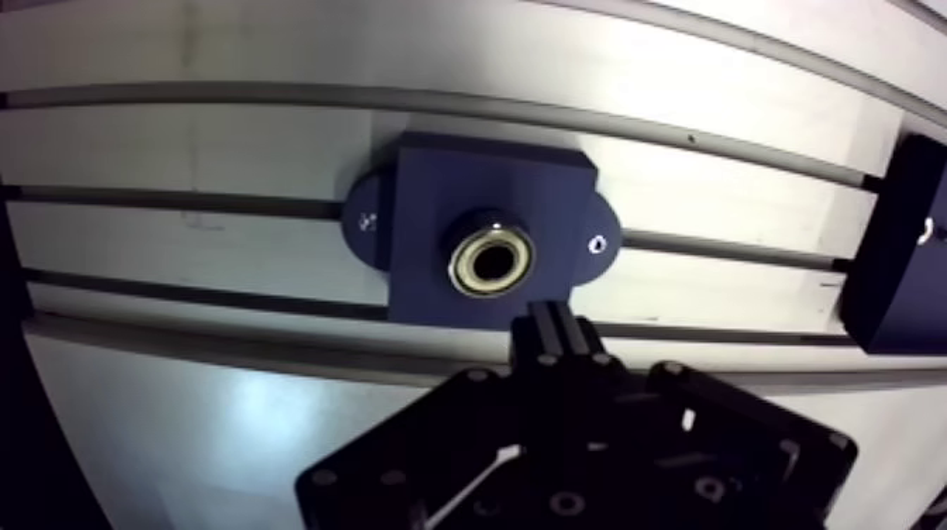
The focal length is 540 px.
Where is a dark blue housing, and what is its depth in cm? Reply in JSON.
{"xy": [436, 183], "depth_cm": 19.7}
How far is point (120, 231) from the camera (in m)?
0.23
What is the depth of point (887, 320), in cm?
23.5
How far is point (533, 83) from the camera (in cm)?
20.2
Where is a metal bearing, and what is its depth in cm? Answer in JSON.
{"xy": [491, 261], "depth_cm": 20.7}
